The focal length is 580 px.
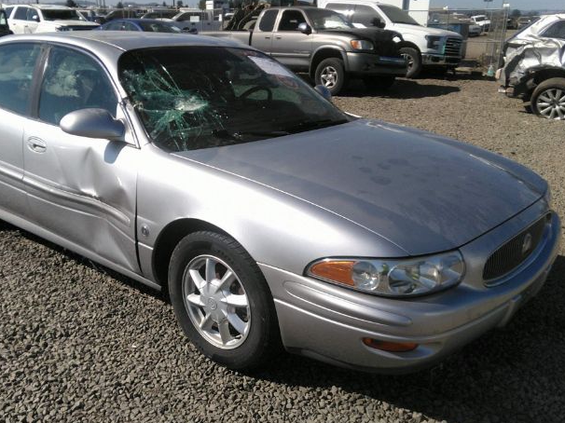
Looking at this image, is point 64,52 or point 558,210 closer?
point 64,52

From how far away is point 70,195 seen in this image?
132 inches

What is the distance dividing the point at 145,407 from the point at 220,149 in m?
1.32

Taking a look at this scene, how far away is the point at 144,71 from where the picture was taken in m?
3.40

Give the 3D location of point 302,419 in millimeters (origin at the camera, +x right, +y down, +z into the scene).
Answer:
(89, 923, 2578)

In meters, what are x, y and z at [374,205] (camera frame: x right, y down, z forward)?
(0.40, -0.03, 2.57)

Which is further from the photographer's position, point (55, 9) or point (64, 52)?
point (55, 9)

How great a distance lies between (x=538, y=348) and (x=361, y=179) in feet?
4.43

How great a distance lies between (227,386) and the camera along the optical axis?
2786mm

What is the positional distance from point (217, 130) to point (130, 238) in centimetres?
76

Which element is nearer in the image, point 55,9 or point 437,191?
point 437,191

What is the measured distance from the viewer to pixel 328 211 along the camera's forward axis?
2.48 meters

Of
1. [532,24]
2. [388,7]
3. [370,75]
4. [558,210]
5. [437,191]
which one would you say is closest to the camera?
[437,191]

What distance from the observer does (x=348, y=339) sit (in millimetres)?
2398

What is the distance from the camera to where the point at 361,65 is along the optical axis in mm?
11704

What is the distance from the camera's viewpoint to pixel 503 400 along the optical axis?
2.71 meters

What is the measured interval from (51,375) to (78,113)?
134cm

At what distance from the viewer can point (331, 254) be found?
7.78 feet

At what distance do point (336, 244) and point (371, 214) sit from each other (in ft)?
0.77

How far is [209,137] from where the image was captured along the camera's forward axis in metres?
3.18

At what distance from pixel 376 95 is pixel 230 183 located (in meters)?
10.4

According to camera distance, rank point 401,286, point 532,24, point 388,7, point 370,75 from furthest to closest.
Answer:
point 388,7, point 370,75, point 532,24, point 401,286

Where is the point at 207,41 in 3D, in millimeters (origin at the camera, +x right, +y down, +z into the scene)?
(-512, -1160, 3975)
